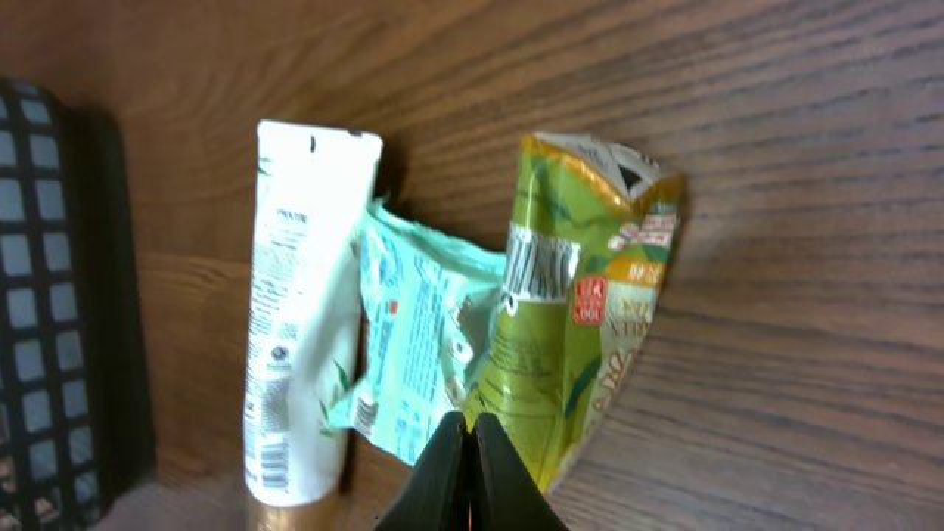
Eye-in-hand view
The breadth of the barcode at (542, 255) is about 0.7 inches.
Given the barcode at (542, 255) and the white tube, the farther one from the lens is the white tube.
